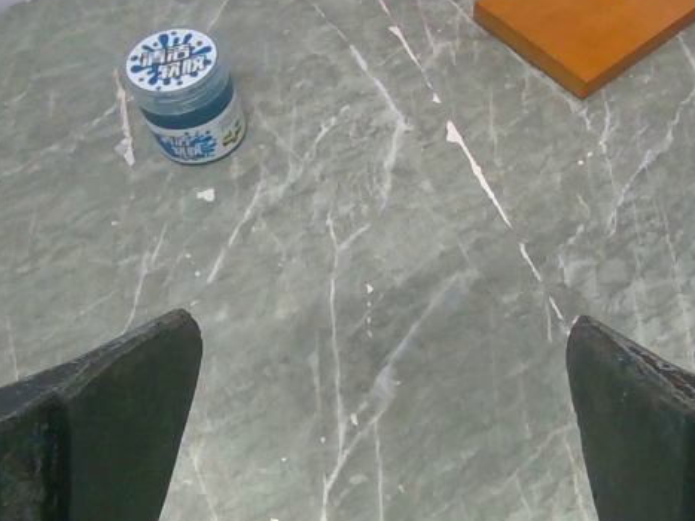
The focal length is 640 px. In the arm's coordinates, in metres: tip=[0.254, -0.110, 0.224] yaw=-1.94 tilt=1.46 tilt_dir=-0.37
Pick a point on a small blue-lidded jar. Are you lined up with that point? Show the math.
Small blue-lidded jar: at (179, 79)
Spot straight below the gripper: (401, 508)
Offset right in the picture ≈ -0.142 m
Offset up in the picture ≈ 0.239 m
Picture right, in the arm's axes = (cos(yaw), sin(yaw)) = (cos(-1.94), sin(-1.94)) = (-0.361, -0.933)
Picture up, in the arm's axes = (-sin(yaw), cos(yaw)) = (0.933, -0.361)
Move = offset right · picture right + offset up · picture up = -0.142 · (-0.361, -0.933) + 0.239 · (0.933, -0.361) = (0.274, 0.046) m
New position = tip + move = (0.254, -0.110) + (0.274, 0.046) = (0.528, -0.064) m
Distance to move = √(0.274² + 0.046²) = 0.278 m
Lined up (within 0.02 m)? 0.278 ≥ 0.02, so no
